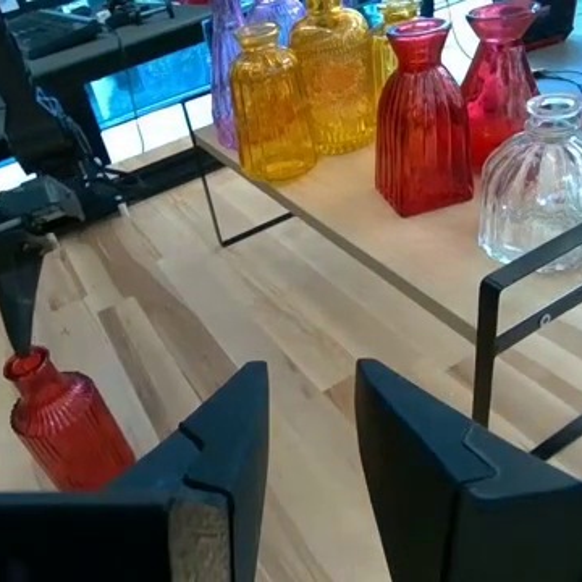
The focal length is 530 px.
Trimming the picture from its right side, which would disappear sooner: the black metal frame rail located at (489, 340) or the yellow vase located at (270, 104)? the black metal frame rail
If the red vase located at (424, 175) slid steadily rightward across the picture while the yellow vase located at (270, 104) stayed put, would their side-to-side gap shrink at first? no
Moving at the same steady speed straight from the camera, which could the gripper reach last, the black metal frame rail located at (489, 340) or the yellow vase located at (270, 104)? the yellow vase
If the photo were flipped upside down, which of the yellow vase located at (270, 104) or the black metal frame rail located at (489, 340) would end up nearer the bottom edge? the yellow vase
A caption banner slides in from one edge of the photo. From which edge, bottom or top, must it come to cover the black metal frame rail located at (489, 340) before the red vase located at (424, 175)? bottom
If a depth map placed the yellow vase located at (270, 104) at the distance where the black metal frame rail located at (489, 340) really is, would the mapped distance for the yellow vase located at (270, 104) be too low or too high? too low
